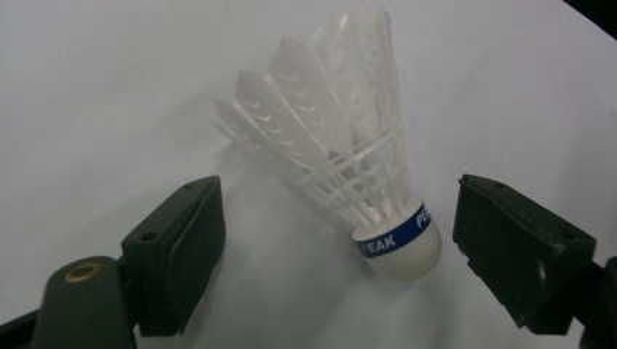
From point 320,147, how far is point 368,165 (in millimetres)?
15

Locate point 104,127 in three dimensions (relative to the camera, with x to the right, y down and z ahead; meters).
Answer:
(-0.070, -0.016, 0.108)

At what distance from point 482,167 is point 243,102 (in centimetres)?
12.1

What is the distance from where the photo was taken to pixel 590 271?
0.062 metres

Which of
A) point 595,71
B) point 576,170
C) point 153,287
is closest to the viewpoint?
point 153,287

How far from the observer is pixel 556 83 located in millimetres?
193

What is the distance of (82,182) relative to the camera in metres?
0.099

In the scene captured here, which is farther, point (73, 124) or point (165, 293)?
point (73, 124)

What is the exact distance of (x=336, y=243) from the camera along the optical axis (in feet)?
0.374

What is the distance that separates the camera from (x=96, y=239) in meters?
0.094

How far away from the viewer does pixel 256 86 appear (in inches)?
2.98

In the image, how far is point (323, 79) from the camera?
77 mm

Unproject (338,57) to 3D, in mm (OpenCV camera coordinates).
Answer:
(7, -28, 77)

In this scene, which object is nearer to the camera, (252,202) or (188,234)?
(188,234)

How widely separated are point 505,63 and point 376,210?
0.511 feet

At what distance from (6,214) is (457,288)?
0.492 feet

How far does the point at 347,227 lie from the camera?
4.62 inches

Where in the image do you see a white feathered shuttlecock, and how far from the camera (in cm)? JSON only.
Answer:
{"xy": [342, 156], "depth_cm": 8.5}
